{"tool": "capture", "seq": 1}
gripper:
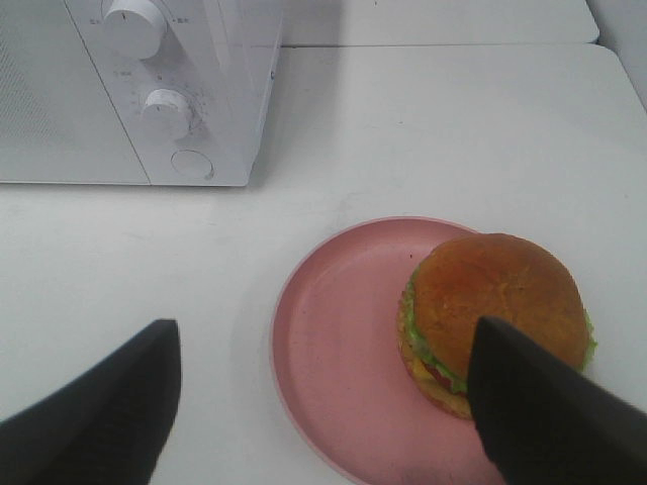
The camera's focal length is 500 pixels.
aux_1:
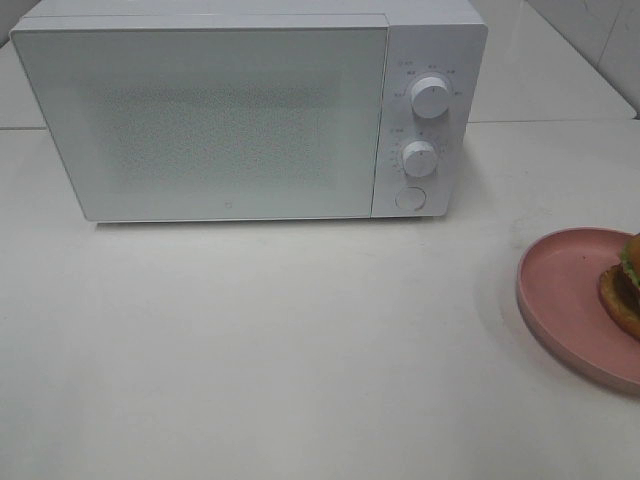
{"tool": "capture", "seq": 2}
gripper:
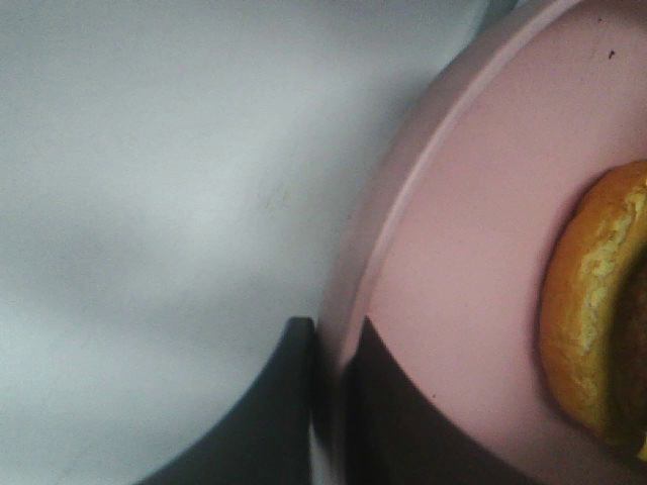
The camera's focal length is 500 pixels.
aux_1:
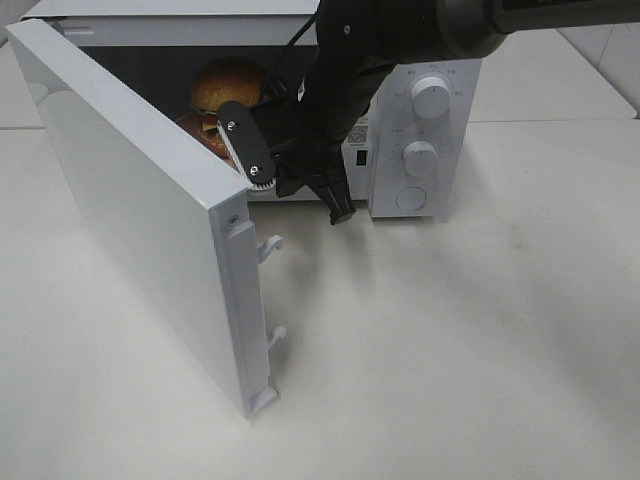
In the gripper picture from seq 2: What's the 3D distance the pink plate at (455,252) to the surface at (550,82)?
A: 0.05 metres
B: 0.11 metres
A
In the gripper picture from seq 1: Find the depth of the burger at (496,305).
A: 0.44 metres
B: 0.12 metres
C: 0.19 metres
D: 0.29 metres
D
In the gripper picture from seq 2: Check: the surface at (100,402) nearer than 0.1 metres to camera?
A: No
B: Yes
A
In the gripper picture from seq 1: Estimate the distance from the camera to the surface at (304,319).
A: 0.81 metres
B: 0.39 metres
B
